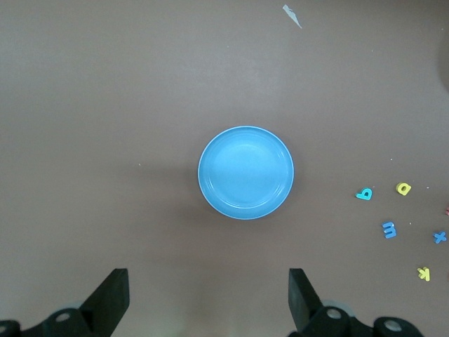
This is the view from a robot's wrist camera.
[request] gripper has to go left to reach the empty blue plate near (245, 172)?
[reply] no
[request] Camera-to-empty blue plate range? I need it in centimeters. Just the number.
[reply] 57.5
